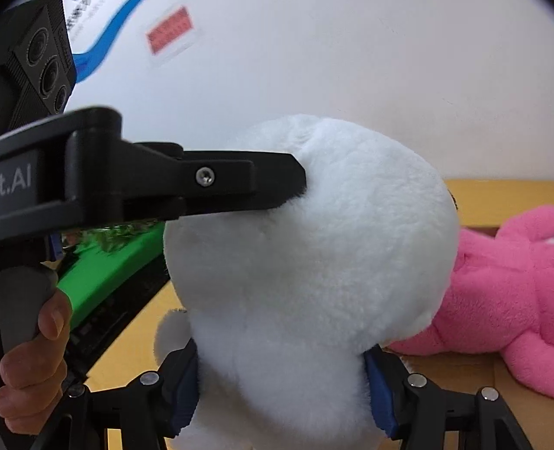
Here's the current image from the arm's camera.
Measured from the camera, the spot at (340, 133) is 103 millimetres away.
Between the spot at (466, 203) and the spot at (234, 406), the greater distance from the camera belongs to the spot at (466, 203).
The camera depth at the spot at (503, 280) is 182 millimetres.
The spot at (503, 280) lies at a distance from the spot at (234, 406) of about 252 millimetres.
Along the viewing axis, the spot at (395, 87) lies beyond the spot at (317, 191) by 504 millimetres.
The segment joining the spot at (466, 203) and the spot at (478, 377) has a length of 456 millimetres.
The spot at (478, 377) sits 184 millimetres from the camera.
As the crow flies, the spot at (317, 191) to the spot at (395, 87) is 691 millimetres.
